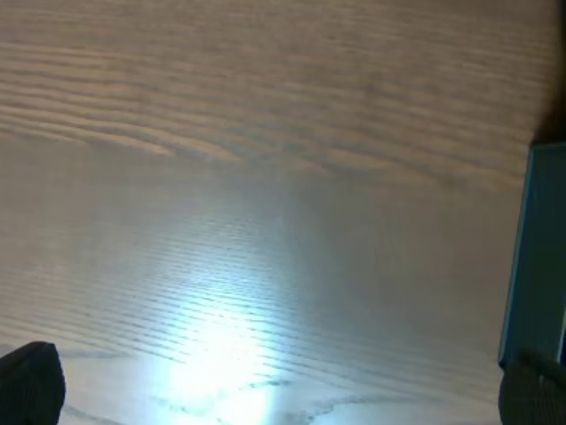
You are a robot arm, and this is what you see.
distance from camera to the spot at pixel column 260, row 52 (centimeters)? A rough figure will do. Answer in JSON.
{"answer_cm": 39}
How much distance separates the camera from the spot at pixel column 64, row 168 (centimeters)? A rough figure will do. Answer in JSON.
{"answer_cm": 41}
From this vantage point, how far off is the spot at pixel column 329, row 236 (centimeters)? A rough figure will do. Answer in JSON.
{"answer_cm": 40}
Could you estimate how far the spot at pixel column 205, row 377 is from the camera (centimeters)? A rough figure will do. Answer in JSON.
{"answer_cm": 42}
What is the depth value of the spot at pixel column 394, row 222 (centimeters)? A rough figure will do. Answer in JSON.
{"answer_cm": 40}
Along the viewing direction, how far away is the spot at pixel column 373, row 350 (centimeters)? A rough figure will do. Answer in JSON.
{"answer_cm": 41}
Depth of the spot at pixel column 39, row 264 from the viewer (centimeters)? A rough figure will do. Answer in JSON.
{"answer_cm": 43}
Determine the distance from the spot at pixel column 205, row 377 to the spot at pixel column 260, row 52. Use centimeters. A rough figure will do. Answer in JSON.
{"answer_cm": 28}
